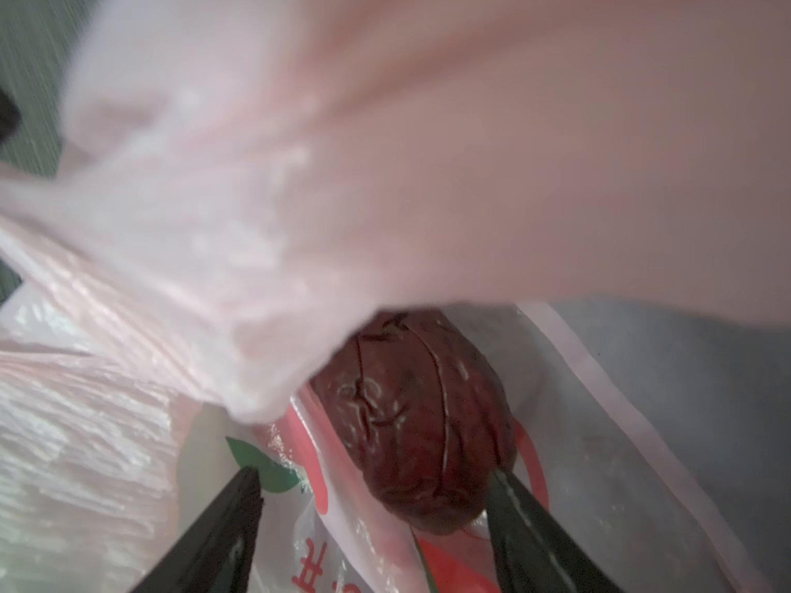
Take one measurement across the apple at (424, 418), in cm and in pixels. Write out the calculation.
Real span ≈ 5.1 cm
Edge pixels: (357, 467), (493, 369)
Span in pixels = sqrt((493 - 357)^2 + (467 - 369)^2) = 168 px
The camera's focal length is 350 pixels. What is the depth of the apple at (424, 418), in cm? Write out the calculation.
Distance = focal length * real span / span in pixels = 350 * 5.1 / 168 = 10.6 cm
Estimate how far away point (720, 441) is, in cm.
12.8
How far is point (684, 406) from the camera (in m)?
0.131
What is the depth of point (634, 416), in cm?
13.4
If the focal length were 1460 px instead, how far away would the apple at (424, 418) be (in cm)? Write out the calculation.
Distance = focal length * real span / span in pixels = 1460 * 5.1 / 168 = 44.3 cm
